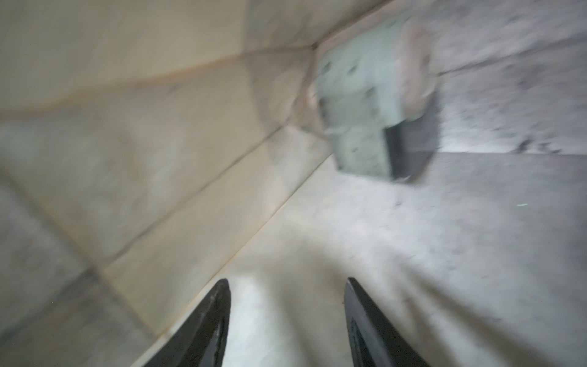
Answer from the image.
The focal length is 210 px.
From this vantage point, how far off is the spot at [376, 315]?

7.3 centimeters

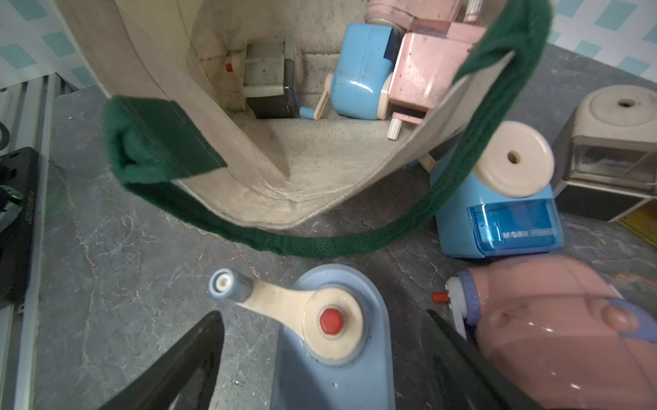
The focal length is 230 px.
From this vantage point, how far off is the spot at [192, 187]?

9.5 centimeters

